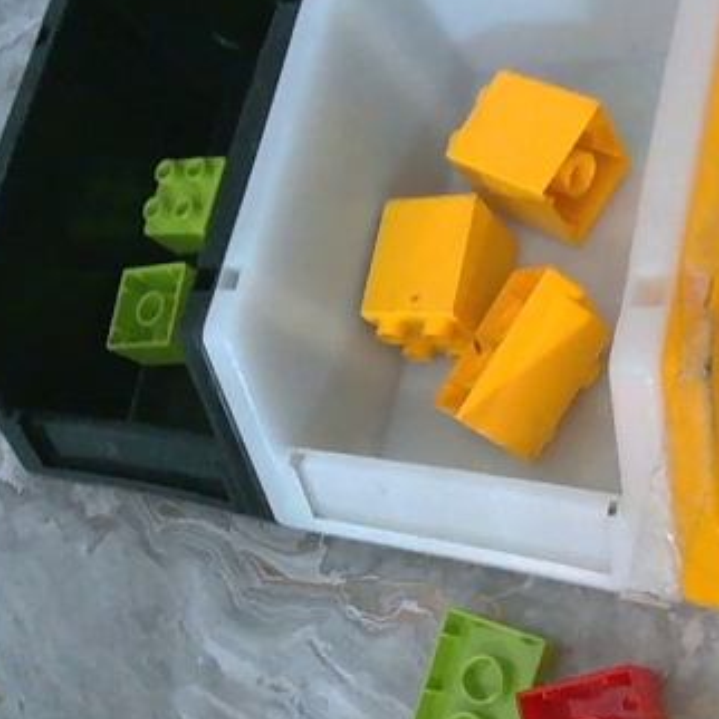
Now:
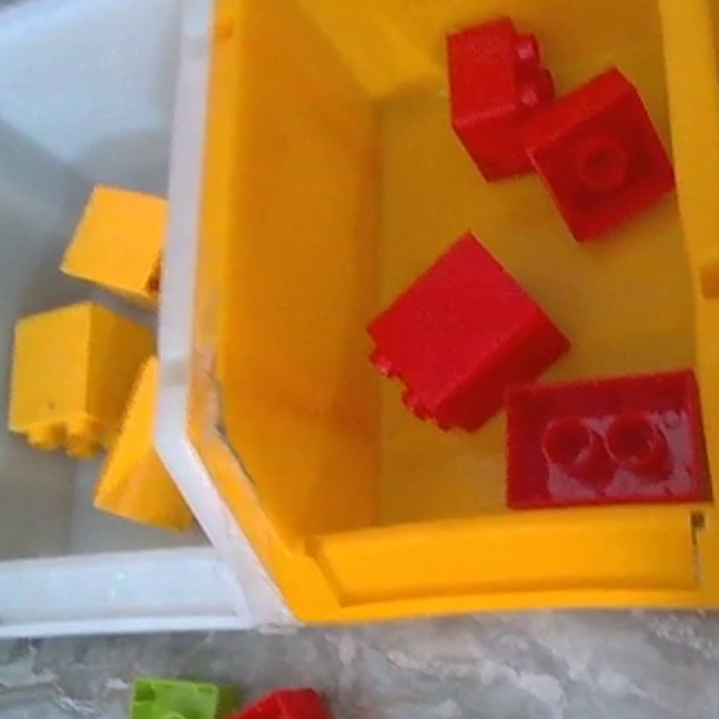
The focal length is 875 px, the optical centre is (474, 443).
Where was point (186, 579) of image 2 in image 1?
[561, 521]
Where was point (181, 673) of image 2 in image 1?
[490, 614]
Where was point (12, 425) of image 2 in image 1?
[364, 310]
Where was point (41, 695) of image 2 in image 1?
[324, 597]
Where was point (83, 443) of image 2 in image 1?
[428, 345]
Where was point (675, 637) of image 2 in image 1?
out of view
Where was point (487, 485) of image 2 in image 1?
out of view
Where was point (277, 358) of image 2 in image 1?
out of view
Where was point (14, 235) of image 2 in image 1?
[400, 110]
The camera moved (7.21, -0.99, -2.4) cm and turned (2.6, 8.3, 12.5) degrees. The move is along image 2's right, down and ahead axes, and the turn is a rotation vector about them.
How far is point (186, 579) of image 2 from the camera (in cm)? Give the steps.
In image 1: (561, 521)
Lens distortion: small
With the camera's turn undone = (561, 521) rotated by (-2.6, -8.3, -12.5) degrees = (454, 554)
Disparity in x = 454 - 186 = 268 px
Pixels from centre = 454 - 474 = -20 px
Depth = (focal length * move right - pixels from centre * move ahead) / disparity = (875 * 7.21 - (-20) * (-2.4)) / 268 = (6308.75 - 48) / 268 = 6260.75 / 268 = 23.4 cm
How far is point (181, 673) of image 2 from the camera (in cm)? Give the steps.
In image 1: (490, 614)
Lens distortion: small
With the camera's turn undone = (490, 614) rotated by (-2.6, -8.3, -12.5) degrees = (405, 663)
Disparity in x = 405 - 181 = 224 px
Pixels from centre = 405 - 474 = -69 px
Depth = (focal length * move right - pixels from centre * move ahead) / disparity = (875 * 7.21 - (-69) * (-2.4)) / 224 = (6308.75 - 165.6) / 224 = 6143.15 / 224 = 27.4 cm
